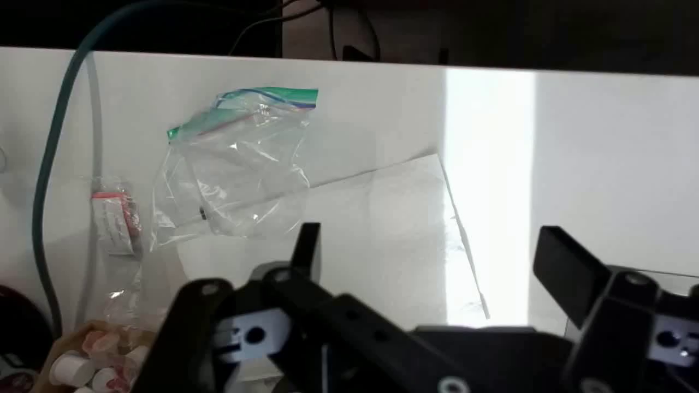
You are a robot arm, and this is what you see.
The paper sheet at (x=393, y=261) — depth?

14.6 inches.

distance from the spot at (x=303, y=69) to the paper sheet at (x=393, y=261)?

7.5 inches.

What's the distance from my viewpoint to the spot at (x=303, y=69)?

13.6 inches.

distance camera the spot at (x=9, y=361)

18.2 inches.

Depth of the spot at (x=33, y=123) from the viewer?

16.7 inches.

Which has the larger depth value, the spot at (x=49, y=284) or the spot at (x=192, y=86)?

The spot at (x=49, y=284).

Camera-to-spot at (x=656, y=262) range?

12.6 inches.

